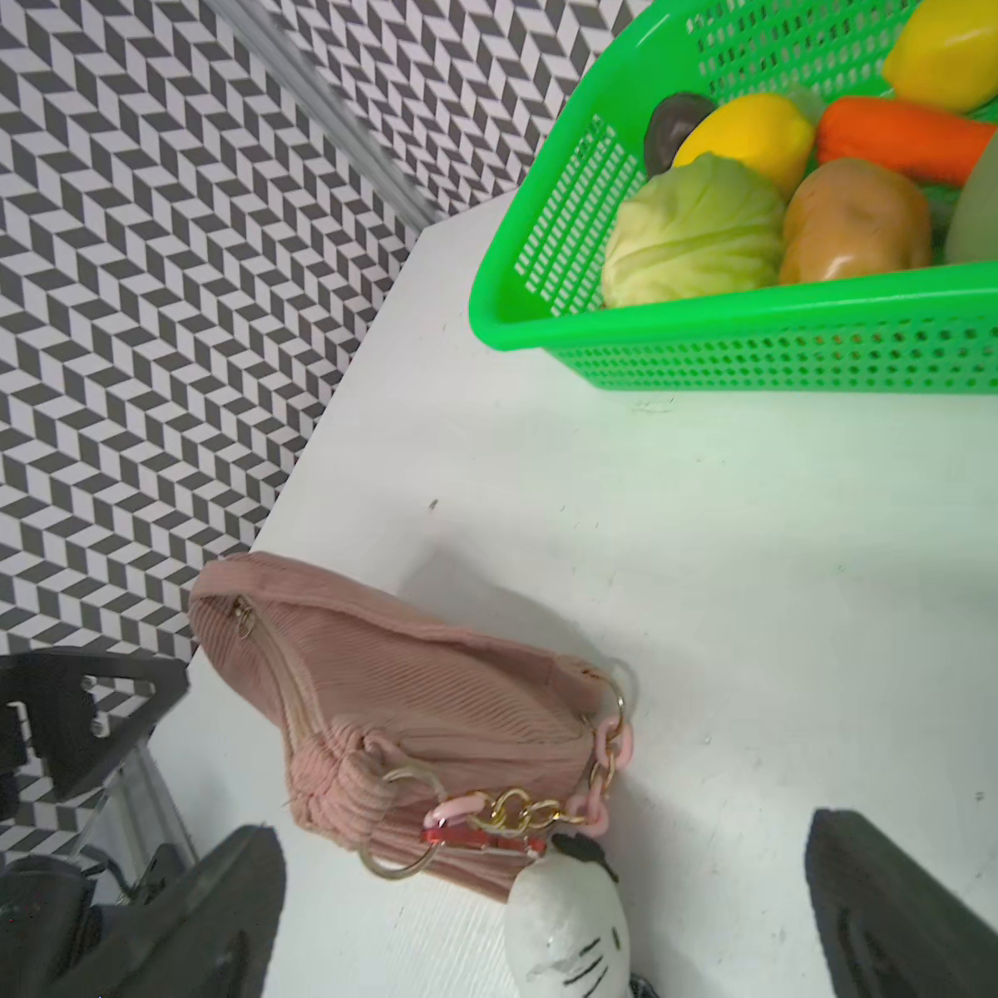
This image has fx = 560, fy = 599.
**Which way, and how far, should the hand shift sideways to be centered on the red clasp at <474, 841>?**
0.012 m to the left

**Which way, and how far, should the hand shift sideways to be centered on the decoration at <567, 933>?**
0.022 m to the right

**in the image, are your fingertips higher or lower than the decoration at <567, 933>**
higher

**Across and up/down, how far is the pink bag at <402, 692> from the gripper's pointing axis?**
0.043 m to the left, 0.080 m down

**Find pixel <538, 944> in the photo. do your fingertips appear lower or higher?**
higher

